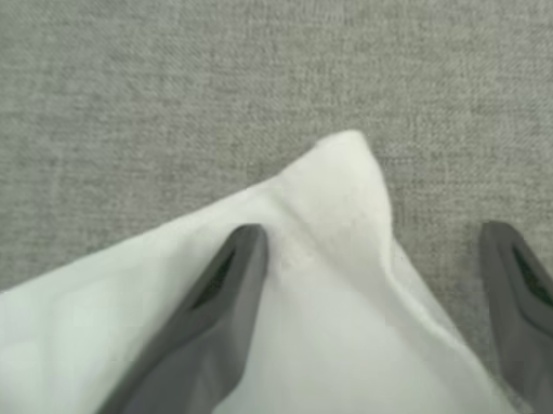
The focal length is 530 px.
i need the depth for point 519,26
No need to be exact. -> 0.12 m
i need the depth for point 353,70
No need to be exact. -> 0.12 m
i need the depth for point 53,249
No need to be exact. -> 0.11 m
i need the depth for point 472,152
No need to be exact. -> 0.11 m
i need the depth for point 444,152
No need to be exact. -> 0.11 m
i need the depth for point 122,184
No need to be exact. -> 0.12 m
